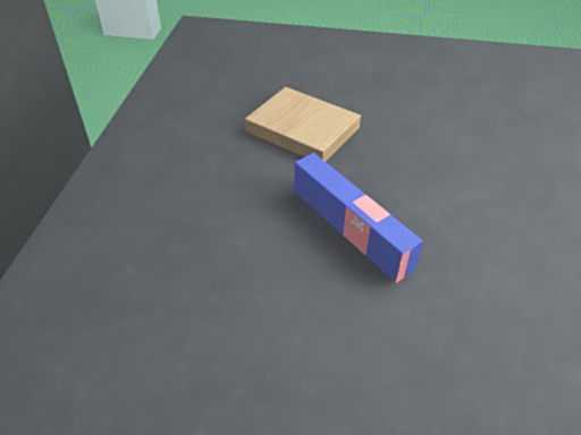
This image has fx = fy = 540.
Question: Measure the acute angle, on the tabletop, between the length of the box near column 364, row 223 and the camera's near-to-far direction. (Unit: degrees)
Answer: 37°.

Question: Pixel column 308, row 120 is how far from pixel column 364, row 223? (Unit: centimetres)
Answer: 18 centimeters.

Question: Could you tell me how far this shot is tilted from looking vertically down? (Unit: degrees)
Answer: 44°.

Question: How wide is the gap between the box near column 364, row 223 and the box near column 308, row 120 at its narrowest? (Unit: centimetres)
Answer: 3 centimeters.

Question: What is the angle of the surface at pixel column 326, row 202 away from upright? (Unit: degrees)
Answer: 0°.

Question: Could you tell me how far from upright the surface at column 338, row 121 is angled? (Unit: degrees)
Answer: 90°.

